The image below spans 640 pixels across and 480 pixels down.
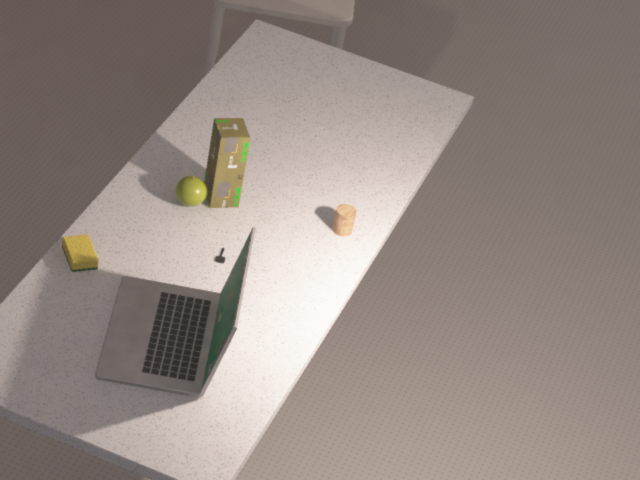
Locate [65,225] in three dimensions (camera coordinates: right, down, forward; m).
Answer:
(-0.736, -0.042, 5.148)

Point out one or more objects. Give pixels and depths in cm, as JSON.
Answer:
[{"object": "box", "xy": [226, 162], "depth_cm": 411.1}, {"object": "cylinder", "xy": [344, 220], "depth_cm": 415.7}]

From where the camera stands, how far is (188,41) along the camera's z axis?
6015mm

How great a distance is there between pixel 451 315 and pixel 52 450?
1279 mm

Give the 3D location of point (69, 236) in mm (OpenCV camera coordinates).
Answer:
(-560, -8, 3976)

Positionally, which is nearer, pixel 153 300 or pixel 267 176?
pixel 153 300

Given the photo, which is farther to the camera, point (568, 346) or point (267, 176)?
point (568, 346)

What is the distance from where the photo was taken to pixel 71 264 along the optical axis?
392.1cm

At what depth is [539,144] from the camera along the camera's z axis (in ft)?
19.287

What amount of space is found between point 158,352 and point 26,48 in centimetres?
232.7

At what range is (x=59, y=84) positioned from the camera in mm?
5694

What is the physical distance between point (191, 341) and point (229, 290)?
136 millimetres

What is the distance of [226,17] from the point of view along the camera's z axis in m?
6.174

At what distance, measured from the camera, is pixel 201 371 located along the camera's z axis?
373.1 centimetres

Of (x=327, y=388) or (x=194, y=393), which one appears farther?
(x=327, y=388)

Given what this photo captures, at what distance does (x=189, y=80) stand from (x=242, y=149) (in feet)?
5.845

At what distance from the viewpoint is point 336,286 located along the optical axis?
159.05 inches

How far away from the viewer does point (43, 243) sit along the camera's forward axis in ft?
16.631
